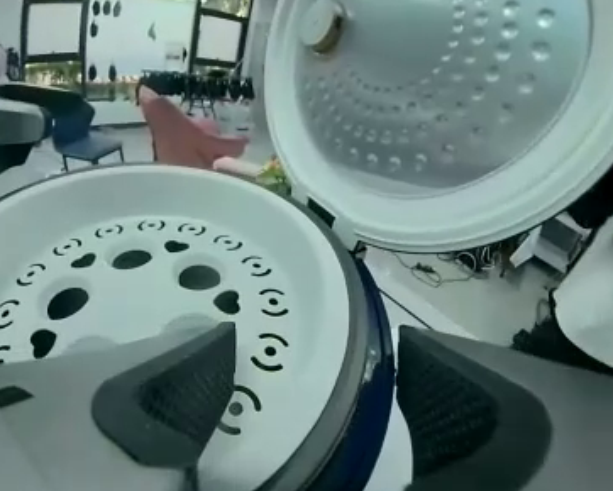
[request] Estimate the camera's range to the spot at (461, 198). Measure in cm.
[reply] approx. 10.6 cm
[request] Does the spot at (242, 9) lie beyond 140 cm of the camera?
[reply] yes
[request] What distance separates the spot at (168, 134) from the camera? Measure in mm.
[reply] approx. 1461 mm
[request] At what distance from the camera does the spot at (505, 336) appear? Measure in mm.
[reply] approx. 1450 mm
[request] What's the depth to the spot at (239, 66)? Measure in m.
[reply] approx. 3.826 m
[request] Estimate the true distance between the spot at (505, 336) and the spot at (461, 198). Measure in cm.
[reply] approx. 195.6 cm
